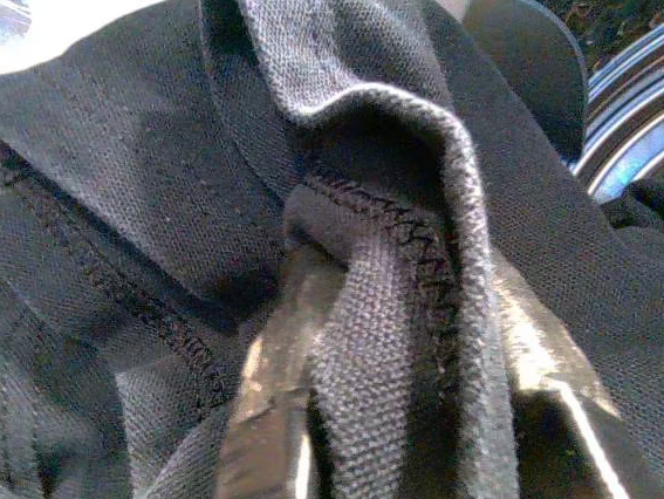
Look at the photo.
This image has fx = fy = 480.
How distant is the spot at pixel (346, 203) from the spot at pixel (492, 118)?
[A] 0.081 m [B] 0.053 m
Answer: B
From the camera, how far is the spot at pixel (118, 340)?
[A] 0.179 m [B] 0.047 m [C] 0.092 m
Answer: C
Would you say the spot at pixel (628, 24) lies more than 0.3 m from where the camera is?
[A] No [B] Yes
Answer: B
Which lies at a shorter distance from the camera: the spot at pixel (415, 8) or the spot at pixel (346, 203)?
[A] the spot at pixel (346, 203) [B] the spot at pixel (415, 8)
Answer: A
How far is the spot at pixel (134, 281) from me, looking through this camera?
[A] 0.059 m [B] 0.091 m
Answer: B
